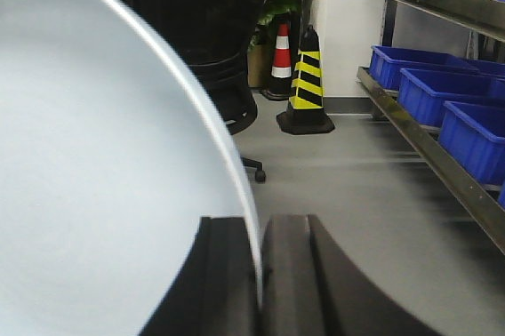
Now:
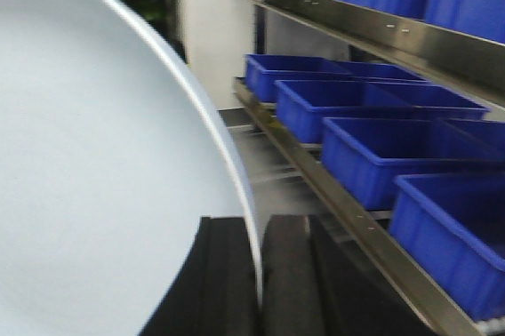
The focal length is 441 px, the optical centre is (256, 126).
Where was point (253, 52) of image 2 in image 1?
[380, 44]
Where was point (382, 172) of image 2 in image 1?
[497, 150]
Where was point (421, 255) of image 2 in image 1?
out of view
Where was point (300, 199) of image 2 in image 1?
[415, 182]
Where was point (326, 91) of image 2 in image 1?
[451, 82]
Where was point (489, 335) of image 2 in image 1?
out of view
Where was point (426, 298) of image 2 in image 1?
out of view
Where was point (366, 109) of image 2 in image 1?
[490, 99]
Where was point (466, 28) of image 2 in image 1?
out of view
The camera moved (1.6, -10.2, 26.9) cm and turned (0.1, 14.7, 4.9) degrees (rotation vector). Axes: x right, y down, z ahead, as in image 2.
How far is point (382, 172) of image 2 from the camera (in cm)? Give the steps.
In image 1: (497, 150)
Lens distortion: small
Corrected for the turn = (497, 150) rotated by (-0.1, -14.7, -4.9) degrees = (367, 134)
Disparity in y = 134 - 172 = -38 px
Pixels from centre = 134 - 126 = 8 px
Depth = (focal length * move down - pixels from centre * move ahead) / disparity = (441 * (-10.2) - 8 * 26.9) / (-38) = (-4498.2 - 215.2) / (-38) = -4713.4 / (-38) = 124.0 cm
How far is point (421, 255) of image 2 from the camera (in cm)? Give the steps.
In image 1: out of view, so can't triangulate
Depth: about 105.8 cm
